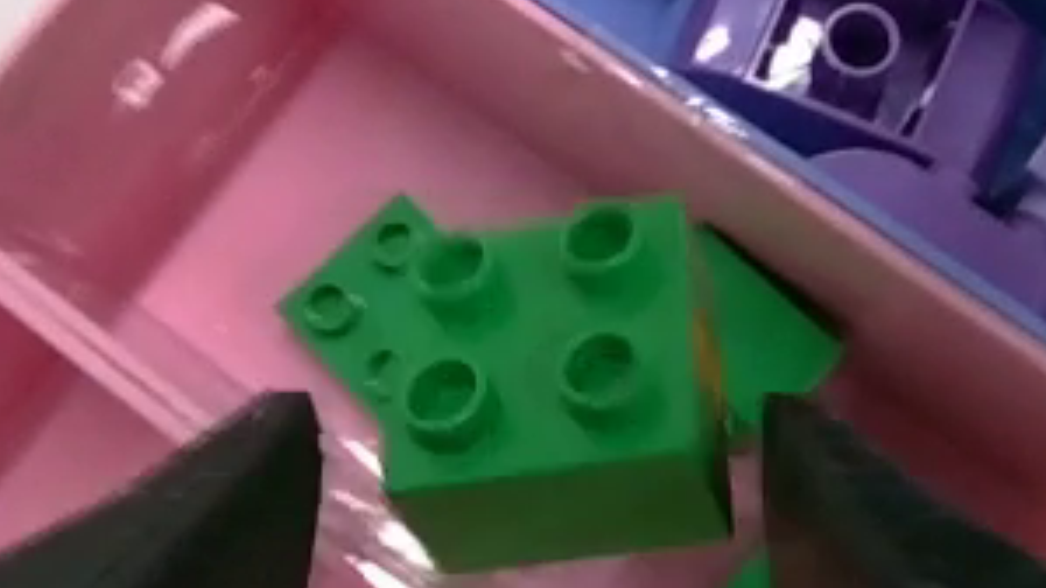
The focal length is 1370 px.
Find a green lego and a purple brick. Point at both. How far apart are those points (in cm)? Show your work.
Green lego: at (771, 337), depth ~ 21.1 cm
Purple brick: at (834, 43), depth ~ 24.5 cm
Gap in the image plane ~ 5.3 cm
Depth gap = 24.5 - 21.1 = 3.4 cm
Distance = sqrt(gap in the image plane**2 + depth gap**2) = sqrt(5.3**2 + 3.4**2) = 6.3 cm
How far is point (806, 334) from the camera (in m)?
0.211
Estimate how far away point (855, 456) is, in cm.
11.9
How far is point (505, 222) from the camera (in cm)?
25.4
